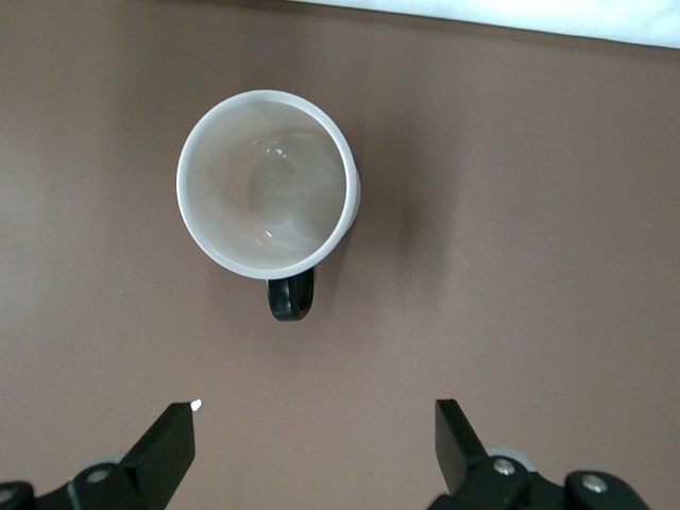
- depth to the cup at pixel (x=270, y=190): 11.6 inches
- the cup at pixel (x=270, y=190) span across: 4.0 inches
